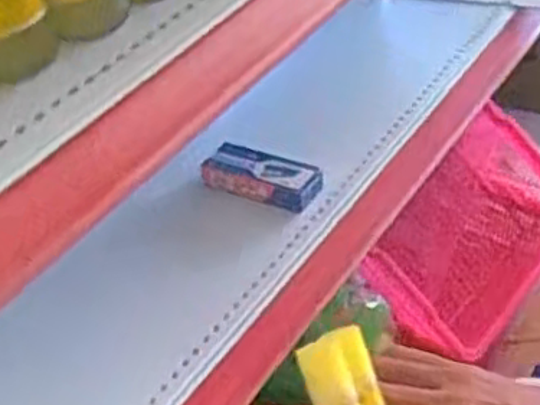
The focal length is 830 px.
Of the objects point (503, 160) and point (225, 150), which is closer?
point (225, 150)

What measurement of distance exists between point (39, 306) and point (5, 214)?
228 mm

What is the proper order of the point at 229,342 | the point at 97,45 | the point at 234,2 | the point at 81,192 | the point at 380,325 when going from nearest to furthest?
the point at 81,192, the point at 97,45, the point at 234,2, the point at 229,342, the point at 380,325

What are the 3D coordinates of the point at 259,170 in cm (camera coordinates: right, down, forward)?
(-0.9, -2.8, 73.6)

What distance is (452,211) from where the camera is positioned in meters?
1.06

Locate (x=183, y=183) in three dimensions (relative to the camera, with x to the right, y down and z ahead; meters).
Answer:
(-0.078, -0.017, 0.757)

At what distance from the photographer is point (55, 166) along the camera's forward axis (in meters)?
0.43

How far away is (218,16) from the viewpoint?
52.1 centimetres

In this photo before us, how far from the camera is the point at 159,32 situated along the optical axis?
49.6 centimetres

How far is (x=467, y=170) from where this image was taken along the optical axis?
106.7 centimetres

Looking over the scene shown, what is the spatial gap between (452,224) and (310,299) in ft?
1.07

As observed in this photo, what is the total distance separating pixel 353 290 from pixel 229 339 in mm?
311

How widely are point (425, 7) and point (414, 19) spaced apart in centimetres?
1.9

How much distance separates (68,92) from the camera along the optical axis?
0.45 metres

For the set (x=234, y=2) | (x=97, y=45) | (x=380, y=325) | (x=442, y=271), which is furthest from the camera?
(x=442, y=271)

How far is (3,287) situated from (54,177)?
63mm

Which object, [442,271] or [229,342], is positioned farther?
[442,271]

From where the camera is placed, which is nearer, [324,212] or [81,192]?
[81,192]

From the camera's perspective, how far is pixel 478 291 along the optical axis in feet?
3.37

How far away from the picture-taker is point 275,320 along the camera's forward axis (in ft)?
2.63

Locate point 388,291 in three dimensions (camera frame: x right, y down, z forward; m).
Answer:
(0.129, 0.098, 0.901)

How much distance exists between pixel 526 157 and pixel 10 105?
76.6 cm

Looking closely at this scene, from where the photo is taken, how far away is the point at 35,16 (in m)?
0.45
